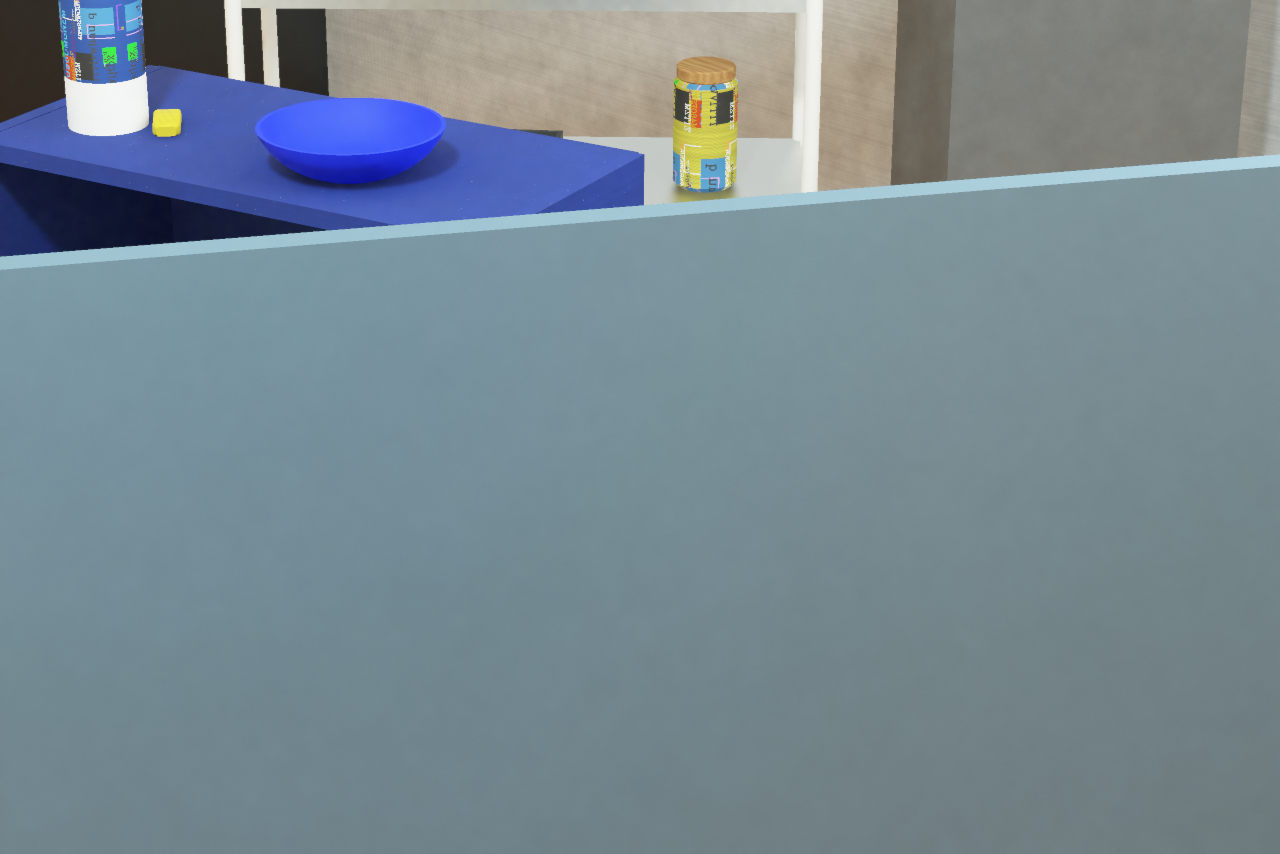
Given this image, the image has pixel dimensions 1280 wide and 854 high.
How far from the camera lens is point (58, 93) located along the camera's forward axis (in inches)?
223.66

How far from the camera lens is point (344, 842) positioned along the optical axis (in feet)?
5.517

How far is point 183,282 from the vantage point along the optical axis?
4.997 ft

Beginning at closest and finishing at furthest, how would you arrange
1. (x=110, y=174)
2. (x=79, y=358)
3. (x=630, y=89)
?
(x=79, y=358) → (x=110, y=174) → (x=630, y=89)

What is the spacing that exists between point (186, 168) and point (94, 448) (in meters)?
0.556

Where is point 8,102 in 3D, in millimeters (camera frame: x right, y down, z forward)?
(-1230, -632, 5605)

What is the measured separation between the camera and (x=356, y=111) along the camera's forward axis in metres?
2.109

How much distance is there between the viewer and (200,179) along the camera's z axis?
2.044 meters

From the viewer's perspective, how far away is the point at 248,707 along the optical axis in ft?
5.352

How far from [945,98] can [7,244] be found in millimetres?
2130

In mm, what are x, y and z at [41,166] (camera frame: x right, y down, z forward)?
(-437, -190, 2101)

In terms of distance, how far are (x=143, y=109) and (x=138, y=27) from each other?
0.206ft

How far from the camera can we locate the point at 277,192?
2.019 meters

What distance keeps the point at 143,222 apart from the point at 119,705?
782 millimetres

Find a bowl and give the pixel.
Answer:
(351, 138)

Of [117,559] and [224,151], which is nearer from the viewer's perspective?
[117,559]

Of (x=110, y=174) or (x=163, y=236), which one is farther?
(x=163, y=236)

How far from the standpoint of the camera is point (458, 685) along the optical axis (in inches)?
65.34
